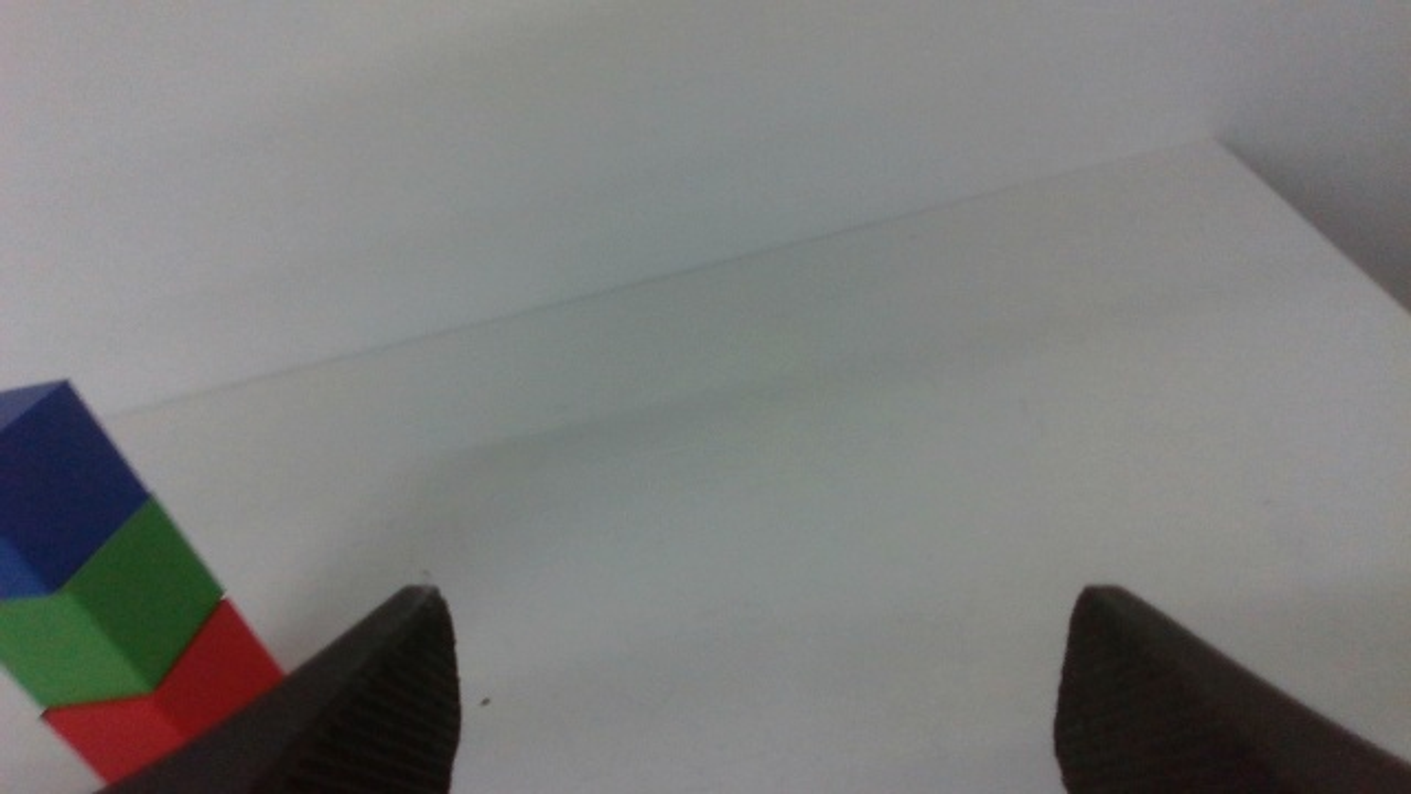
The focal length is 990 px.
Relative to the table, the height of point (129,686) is 5.5 centimeters.
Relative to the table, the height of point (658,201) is 5.5 centimeters.
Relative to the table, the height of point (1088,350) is 0.0 centimeters.
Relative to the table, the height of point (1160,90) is 3.8 centimeters.
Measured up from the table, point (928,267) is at 0.0 centimeters.
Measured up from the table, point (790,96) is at 9.4 centimeters.
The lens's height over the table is 25.0 centimeters.
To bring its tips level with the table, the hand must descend 16.3 centimeters.
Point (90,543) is 10.4 centimeters above the table.
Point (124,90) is 20.4 centimeters above the table.
